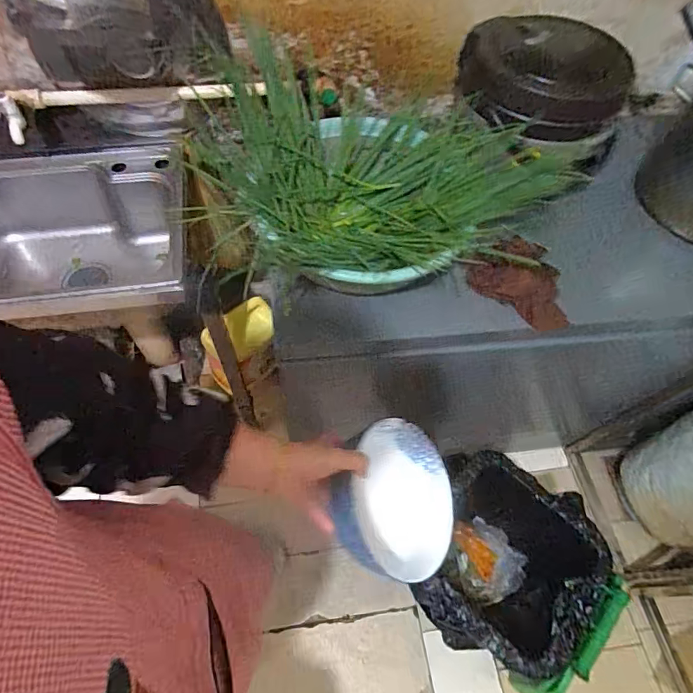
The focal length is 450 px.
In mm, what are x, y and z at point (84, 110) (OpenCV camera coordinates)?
(-501, -451, 828)

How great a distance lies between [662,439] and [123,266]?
4.502 ft

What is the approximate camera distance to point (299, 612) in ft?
4.092

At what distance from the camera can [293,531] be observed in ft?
4.437

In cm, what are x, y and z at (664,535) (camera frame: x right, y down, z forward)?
(76.6, 45.7, 113.6)

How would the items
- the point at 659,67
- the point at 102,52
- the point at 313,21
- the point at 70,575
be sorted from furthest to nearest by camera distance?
the point at 659,67
the point at 313,21
the point at 102,52
the point at 70,575

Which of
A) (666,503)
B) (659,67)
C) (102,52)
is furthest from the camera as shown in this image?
(666,503)

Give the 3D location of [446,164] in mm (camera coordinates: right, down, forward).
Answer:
(166, -306, 760)

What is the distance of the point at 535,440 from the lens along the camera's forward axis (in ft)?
4.566

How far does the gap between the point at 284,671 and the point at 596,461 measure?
1009 millimetres

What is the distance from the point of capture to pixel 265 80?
35.06 inches

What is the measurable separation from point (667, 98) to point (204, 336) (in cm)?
114.9

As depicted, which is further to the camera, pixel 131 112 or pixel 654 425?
pixel 654 425

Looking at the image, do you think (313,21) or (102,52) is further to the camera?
(313,21)

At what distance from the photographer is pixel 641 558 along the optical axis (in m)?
1.173

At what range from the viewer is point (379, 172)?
80.1 cm

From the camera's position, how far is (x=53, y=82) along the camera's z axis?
0.789 m

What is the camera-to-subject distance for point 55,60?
74.9 centimetres

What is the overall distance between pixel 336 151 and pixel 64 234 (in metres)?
0.642

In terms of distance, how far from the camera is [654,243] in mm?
937

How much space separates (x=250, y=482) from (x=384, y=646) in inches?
37.66

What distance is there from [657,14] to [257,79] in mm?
771
